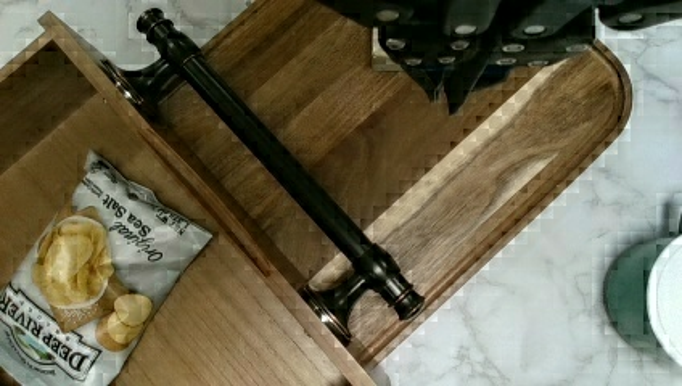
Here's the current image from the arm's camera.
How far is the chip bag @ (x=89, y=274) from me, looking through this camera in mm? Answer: 362 mm
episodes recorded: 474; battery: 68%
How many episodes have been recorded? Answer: 474 episodes
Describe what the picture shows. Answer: A black gripper is above a wooden board on a marble-patterned surface, beside an open wooden drawer with a dark bar handle and a bag of Deep River sea salt chips inside.
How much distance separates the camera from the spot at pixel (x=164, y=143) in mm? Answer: 348 mm
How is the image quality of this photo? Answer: The photo is a bit soft and low in resolution, with blocky compression marks in places.
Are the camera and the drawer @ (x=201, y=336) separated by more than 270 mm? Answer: yes
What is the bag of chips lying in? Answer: The bag of chips is lying in the wooden drawer.
